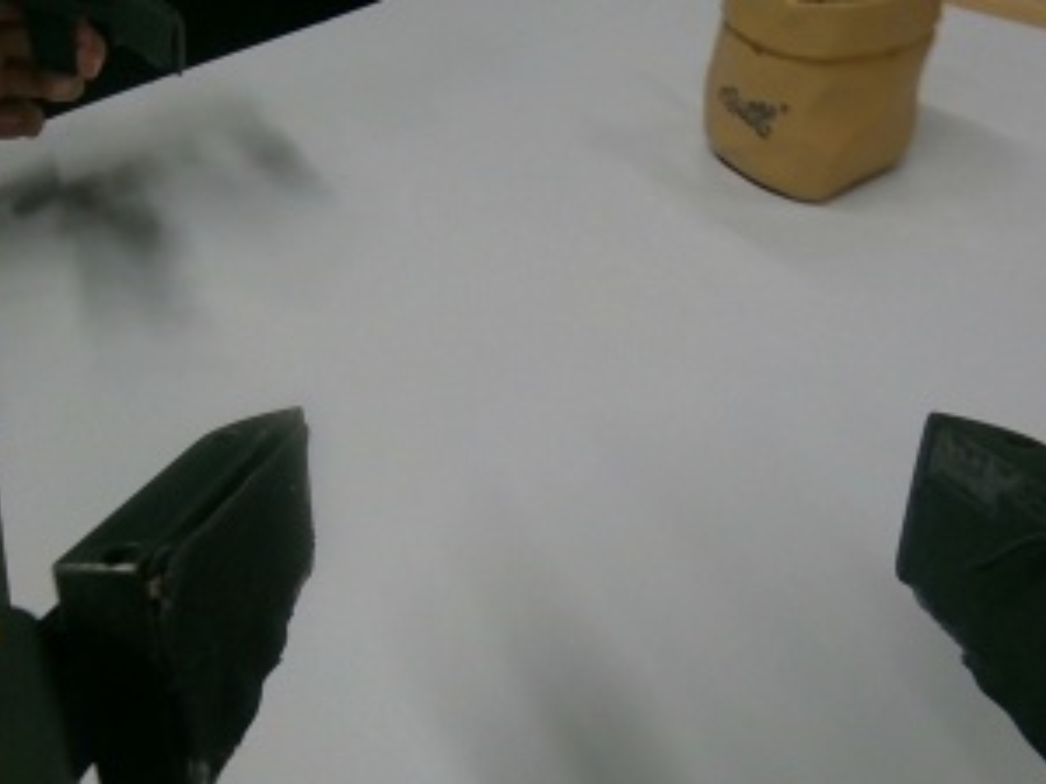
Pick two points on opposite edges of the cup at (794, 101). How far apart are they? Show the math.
Real size: about 8.1 cm
Edges: (704, 101), (918, 101)
Size in pixels = 918 - 704 = 214 px
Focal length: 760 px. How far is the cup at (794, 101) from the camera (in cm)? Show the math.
Distance = focal length * real size / size in pixels = 760 * 8.1 / 214 = 28.8 cm
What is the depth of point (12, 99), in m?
0.36
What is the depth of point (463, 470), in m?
0.24
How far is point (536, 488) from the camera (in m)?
0.23
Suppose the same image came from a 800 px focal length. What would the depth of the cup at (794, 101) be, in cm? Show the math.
Distance = focal length * real size / size in pixels = 800 * 8.1 / 214 = 30.3 cm
